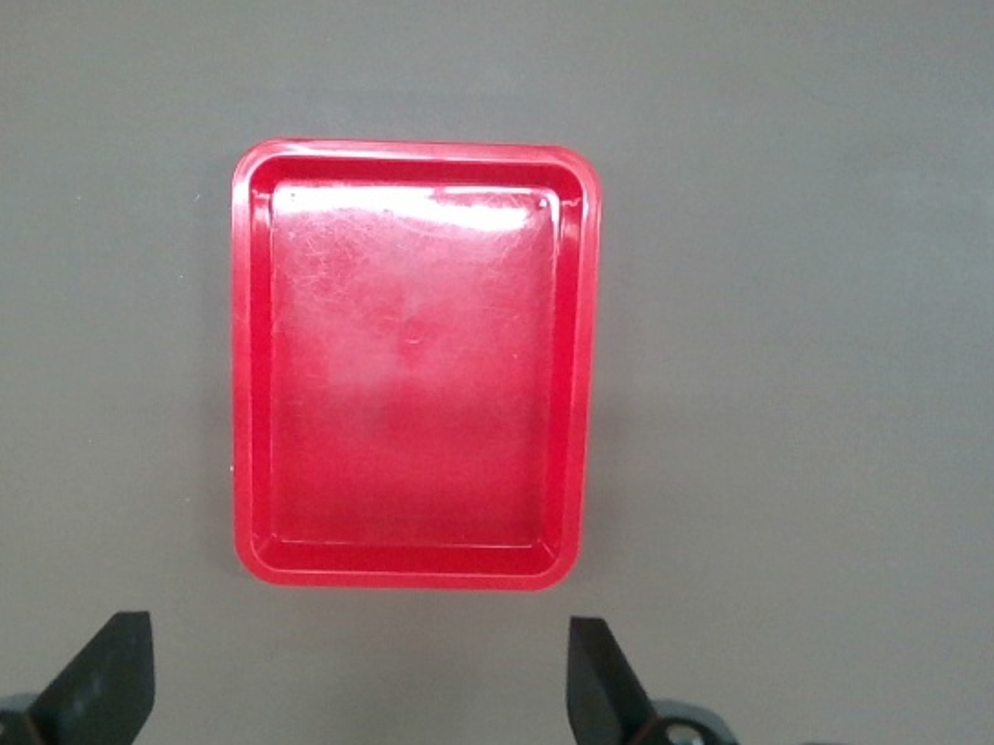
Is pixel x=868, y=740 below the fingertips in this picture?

yes

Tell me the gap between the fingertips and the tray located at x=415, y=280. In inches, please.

15.7 inches

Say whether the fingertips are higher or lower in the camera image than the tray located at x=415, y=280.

lower

